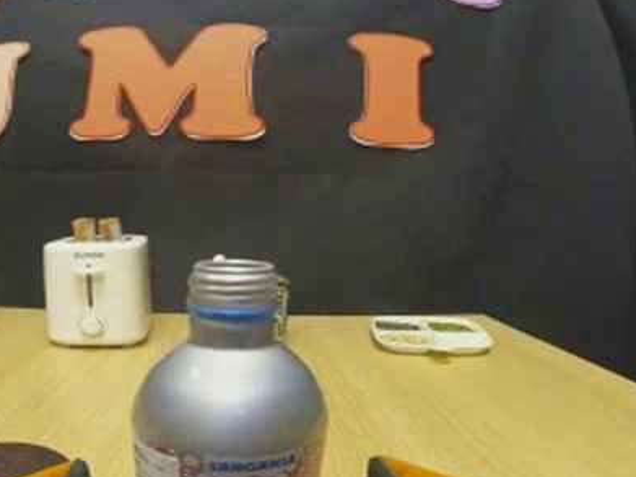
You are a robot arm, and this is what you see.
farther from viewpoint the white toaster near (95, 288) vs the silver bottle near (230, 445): white toaster
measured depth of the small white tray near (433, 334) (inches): 28.7
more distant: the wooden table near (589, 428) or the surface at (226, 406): wooden table near (589, 428)
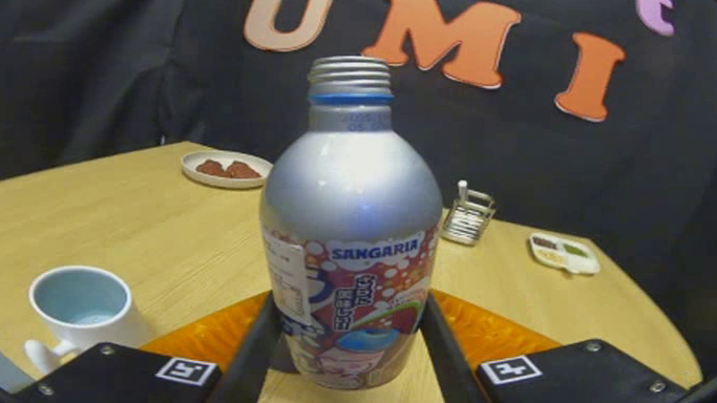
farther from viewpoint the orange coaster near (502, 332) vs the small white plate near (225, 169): small white plate
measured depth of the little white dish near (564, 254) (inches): 24.8
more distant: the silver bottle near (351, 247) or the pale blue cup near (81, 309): pale blue cup
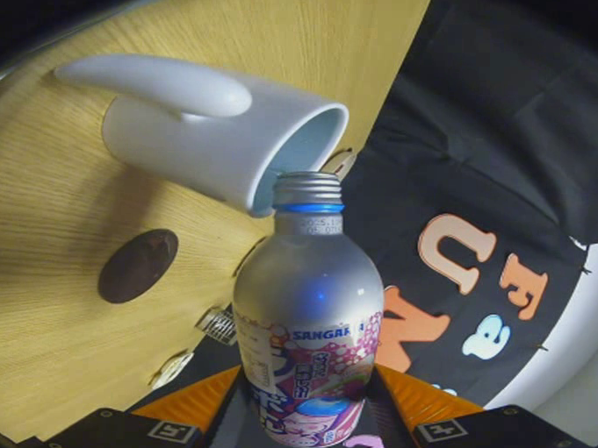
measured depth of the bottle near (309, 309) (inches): 3.8
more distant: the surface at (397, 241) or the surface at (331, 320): surface at (397, 241)
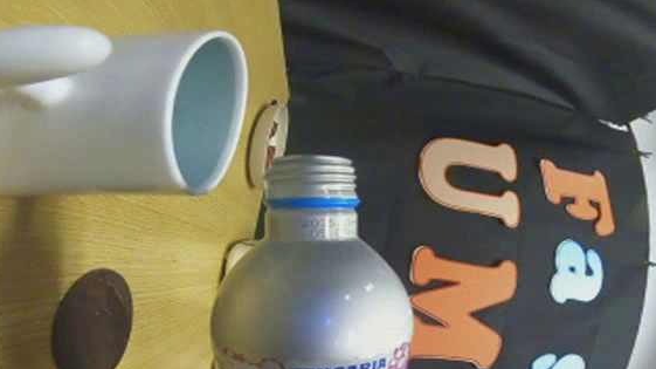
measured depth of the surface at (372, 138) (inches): 33.9
